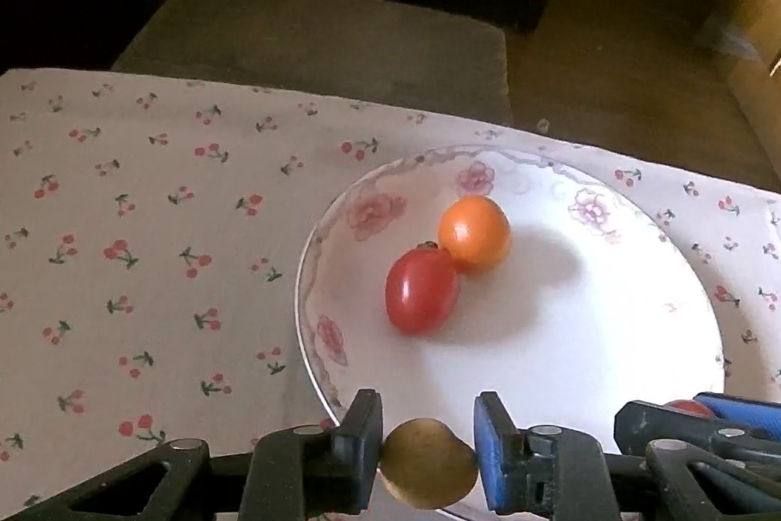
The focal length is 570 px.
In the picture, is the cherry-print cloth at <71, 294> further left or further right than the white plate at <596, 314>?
Left.
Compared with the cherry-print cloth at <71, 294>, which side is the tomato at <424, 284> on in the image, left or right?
Right.
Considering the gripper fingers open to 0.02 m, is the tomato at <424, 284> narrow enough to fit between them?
No.
